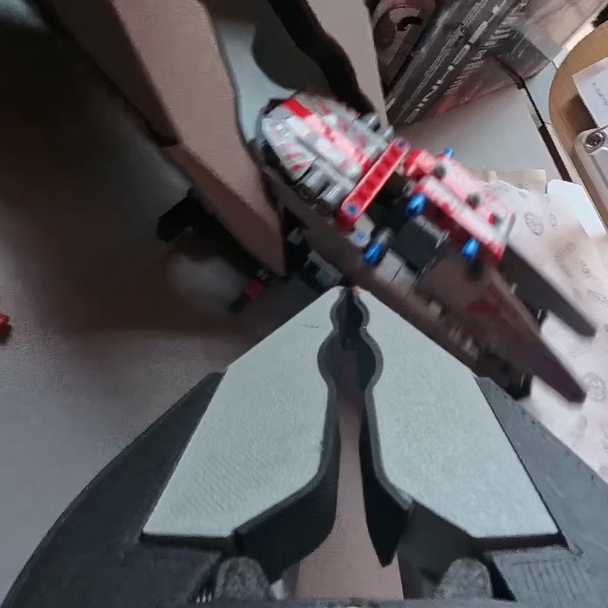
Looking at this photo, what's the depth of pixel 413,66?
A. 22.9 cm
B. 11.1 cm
A

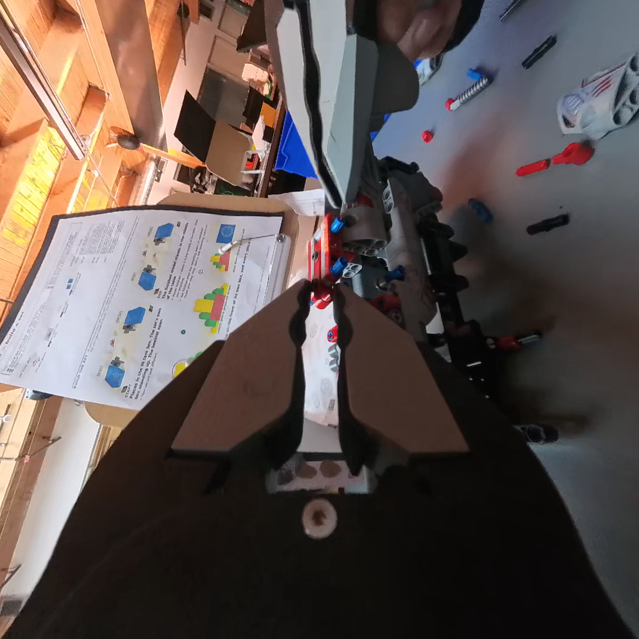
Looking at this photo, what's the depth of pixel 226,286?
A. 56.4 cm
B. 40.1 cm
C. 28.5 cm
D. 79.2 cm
B

